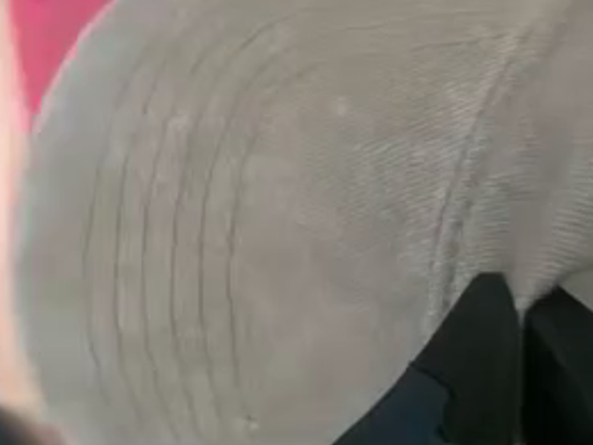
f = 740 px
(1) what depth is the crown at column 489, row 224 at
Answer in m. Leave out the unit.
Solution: 0.105
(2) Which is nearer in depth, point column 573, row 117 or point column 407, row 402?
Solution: point column 407, row 402
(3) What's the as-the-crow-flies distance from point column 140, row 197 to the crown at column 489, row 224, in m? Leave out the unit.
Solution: 0.063
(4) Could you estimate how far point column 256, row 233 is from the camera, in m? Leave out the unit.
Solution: 0.130
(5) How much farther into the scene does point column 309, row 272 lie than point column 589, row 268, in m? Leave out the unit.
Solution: 0.025
